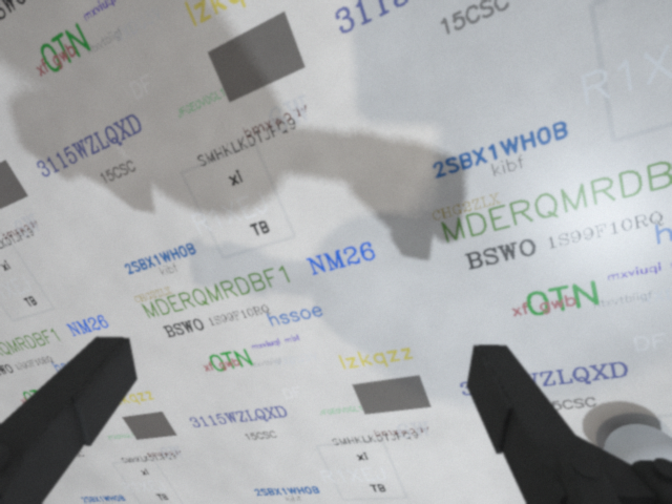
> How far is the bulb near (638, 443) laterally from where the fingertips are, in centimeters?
right: 12.6
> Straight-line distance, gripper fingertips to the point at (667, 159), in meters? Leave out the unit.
0.134
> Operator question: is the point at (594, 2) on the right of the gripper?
Yes
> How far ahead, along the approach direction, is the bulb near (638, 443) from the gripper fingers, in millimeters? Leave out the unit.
22
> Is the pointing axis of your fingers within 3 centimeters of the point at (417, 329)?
No
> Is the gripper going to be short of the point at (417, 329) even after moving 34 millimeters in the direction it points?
Yes
